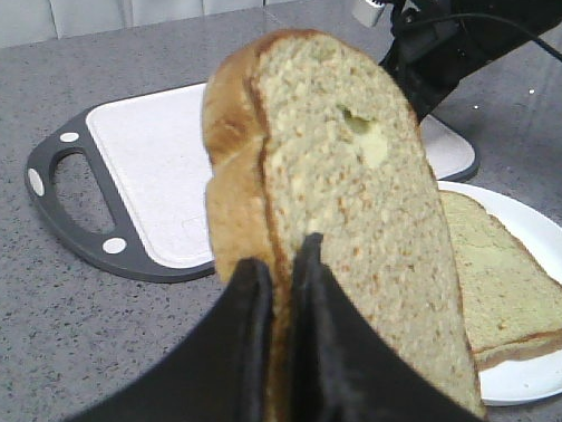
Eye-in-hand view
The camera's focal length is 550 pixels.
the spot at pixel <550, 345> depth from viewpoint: 0.326 m
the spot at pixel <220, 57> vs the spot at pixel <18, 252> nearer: the spot at pixel <18, 252>
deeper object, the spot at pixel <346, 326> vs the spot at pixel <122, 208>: the spot at pixel <122, 208>
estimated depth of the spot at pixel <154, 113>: 0.520 m
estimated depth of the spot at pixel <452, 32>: 0.397 m
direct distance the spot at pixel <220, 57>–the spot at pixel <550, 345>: 0.458 m
